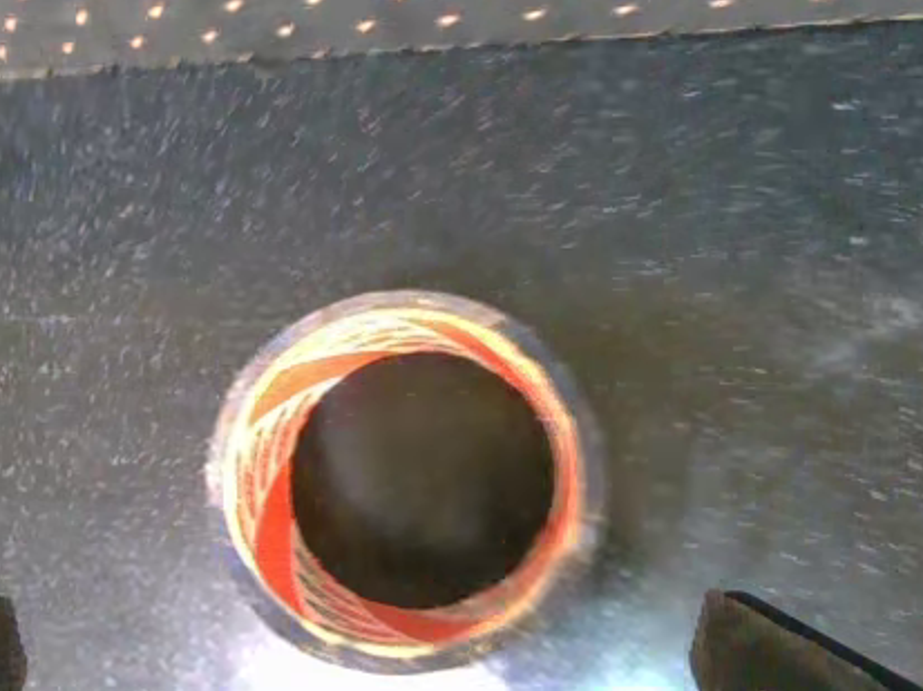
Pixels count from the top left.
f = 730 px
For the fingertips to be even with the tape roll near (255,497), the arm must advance 80 mm.
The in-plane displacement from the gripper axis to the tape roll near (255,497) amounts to 28 mm left and 43 mm down.
